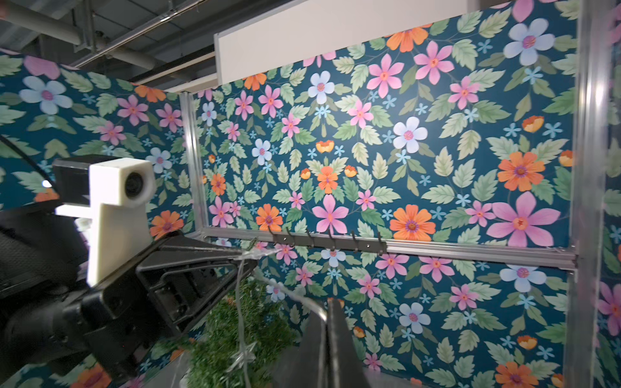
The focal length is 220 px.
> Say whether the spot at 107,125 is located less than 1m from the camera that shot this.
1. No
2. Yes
2.
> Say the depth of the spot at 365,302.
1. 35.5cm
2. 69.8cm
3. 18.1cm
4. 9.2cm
2.
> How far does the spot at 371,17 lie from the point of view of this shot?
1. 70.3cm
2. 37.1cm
1.
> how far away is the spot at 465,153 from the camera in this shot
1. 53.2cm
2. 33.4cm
1.
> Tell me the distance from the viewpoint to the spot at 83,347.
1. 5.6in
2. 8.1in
1.
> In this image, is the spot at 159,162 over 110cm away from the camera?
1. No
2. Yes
1.
